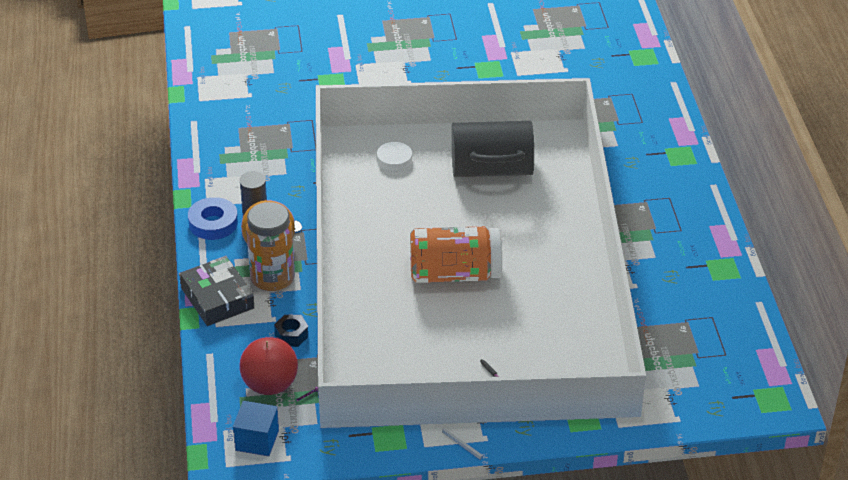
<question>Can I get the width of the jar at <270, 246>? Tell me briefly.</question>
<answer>Best guess: 6 cm.</answer>
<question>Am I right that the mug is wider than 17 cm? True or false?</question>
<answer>False.</answer>
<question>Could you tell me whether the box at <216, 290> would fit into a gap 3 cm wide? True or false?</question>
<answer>False.</answer>
